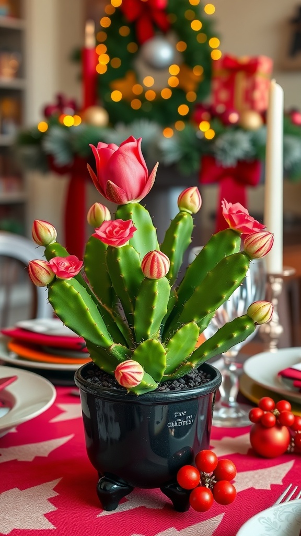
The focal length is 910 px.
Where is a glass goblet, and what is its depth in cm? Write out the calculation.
Position in the image: (230, 360)
Opposite edges: (224, 426), (254, 259)
Size in pixels = sqrt((254 - 224)^2 + (426 - 259)^2) = 170 px
Real size: about 19.1 cm
Distance = focal length * real size / size in pixels = 910 * 19.1 / 170 = 102.2 cm
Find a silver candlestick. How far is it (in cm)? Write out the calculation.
Position in the image: (273, 297)
Opposite edges: (269, 350), (284, 267)
Size in pixels = sqrt((284 - 269)^2 + (350 - 267)^2) = 84 px
Real size: about 10.5 cm
Distance = focal length * real size / size in pixels = 910 * 10.5 / 84 = 113.8 cm
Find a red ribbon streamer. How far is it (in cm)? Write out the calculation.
Position in the image: (73, 204)
Opposite edges: (75, 157), (79, 258)
Size in pixels = sqrt((79 - 75)^2 + (258 - 157)^2) = 101 px
Real size: about 27.2 cm
Distance = focal length * real size / size in pixels = 910 * 27.2 / 101 = 245.1 cm
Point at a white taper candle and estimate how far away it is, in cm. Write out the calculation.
Position in the image: (274, 178)
Opposite edges: (274, 80), (274, 272)
Size in pixels = 272 - 80 = 192 px
Real size: about 23.5 cm
Distance = focal length * real size / size in pixels = 910 * 23.5 / 192 = 111.4 cm
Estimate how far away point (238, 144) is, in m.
1.894
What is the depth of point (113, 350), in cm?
78.9
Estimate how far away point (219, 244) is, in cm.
81.3
